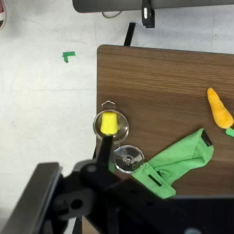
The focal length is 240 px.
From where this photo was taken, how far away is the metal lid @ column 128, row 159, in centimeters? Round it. 71 centimeters
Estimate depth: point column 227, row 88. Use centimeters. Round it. 57 centimeters
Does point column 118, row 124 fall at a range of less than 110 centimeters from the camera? Yes
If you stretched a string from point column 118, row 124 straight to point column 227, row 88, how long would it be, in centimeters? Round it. 30 centimeters
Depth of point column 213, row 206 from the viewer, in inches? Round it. 3 inches
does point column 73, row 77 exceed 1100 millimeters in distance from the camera Yes
